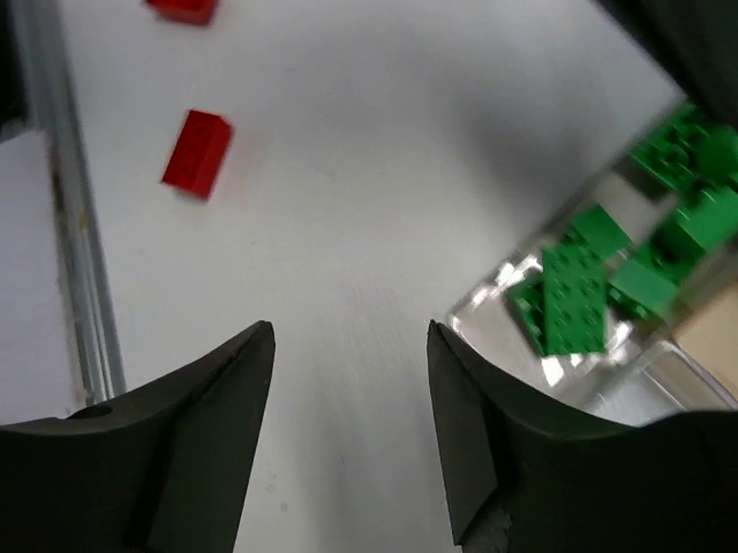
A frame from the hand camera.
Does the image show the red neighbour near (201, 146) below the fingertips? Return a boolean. False.
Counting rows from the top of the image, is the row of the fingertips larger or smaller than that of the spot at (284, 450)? The row number is smaller for the fingertips.
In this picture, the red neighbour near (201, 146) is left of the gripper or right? The side of the gripper that the red neighbour near (201, 146) is on is the left.
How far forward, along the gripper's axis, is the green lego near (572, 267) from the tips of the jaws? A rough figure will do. Counting only the direction the gripper points, the green lego near (572, 267) is ahead of the jaw tips by 3 in.
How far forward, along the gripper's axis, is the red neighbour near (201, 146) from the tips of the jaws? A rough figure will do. In the pointing direction, the distance still to close between the jaws and the red neighbour near (201, 146) is 9 in.
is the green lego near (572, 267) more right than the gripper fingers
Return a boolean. True
